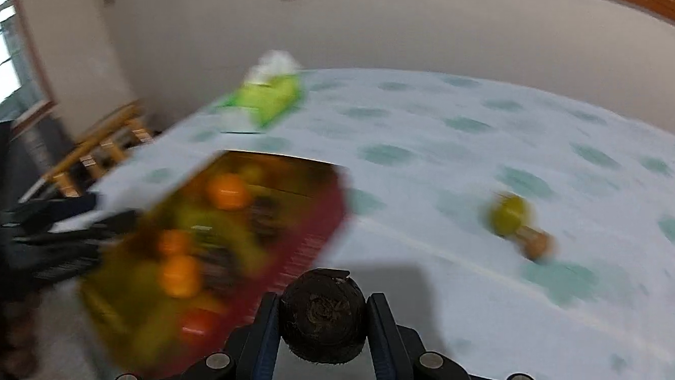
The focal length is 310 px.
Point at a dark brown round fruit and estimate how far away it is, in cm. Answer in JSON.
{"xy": [323, 315], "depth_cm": 10.5}
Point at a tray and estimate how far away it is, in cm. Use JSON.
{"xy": [311, 228], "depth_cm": 23.5}
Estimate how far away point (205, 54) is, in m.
1.31
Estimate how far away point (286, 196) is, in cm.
33.4
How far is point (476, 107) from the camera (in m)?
0.41
